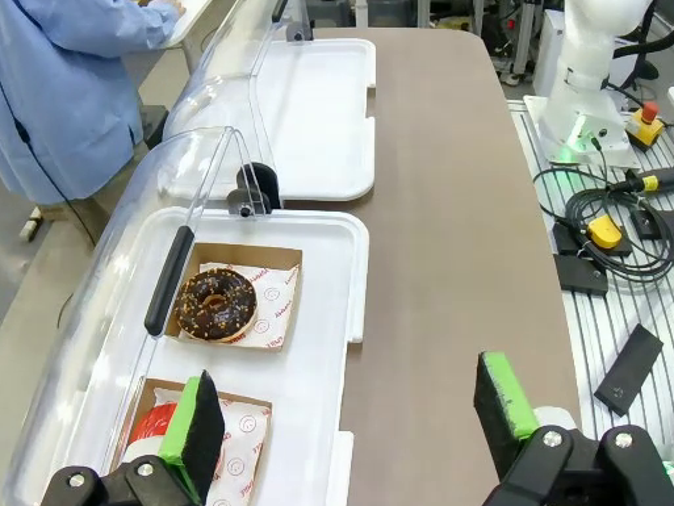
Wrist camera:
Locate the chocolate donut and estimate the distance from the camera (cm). (216, 304), 52 cm
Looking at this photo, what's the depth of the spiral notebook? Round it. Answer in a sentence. I can't see the spiral notebook here.
